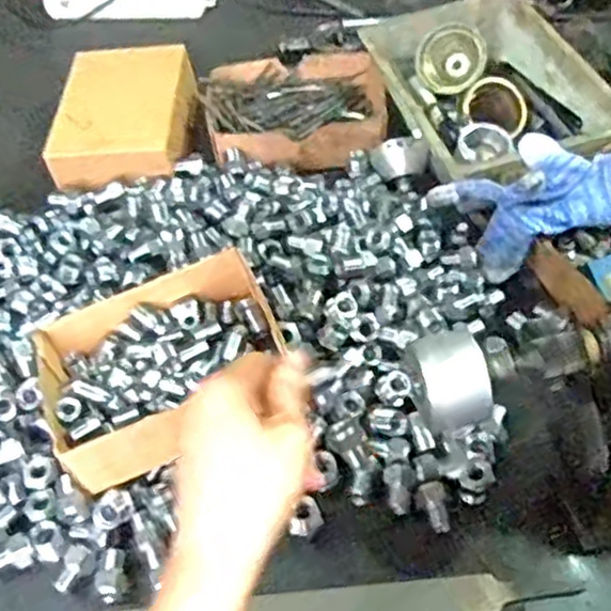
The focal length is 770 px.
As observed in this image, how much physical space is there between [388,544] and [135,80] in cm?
50.9

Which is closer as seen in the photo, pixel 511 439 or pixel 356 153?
pixel 511 439

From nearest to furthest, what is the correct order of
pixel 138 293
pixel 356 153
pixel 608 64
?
pixel 138 293 < pixel 356 153 < pixel 608 64

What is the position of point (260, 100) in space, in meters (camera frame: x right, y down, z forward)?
(-0.046, -0.206, 0.776)

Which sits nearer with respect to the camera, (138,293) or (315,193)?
(138,293)

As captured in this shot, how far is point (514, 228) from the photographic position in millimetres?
619

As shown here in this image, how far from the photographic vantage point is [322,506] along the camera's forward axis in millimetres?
508

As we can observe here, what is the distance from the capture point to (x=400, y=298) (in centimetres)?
59.8

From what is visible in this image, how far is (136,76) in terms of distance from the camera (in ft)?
2.509

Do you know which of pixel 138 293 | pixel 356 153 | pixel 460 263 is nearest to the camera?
pixel 138 293

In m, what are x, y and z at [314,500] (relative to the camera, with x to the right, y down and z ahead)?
(0.006, 0.125, 0.497)

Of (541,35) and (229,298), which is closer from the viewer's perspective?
(229,298)

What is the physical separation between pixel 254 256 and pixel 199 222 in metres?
0.068

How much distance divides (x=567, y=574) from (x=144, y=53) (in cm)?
61.1

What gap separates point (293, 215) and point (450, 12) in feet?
1.060

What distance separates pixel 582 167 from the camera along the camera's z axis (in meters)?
0.600

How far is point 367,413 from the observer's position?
0.544m

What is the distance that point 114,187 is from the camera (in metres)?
0.704

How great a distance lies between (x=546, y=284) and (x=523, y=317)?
44 mm

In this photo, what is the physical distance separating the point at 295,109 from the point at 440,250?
0.225m

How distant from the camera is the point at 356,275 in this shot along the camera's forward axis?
59.1 cm

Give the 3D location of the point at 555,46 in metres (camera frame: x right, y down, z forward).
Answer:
(0.243, -0.252, 0.751)

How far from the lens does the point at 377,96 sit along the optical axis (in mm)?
797
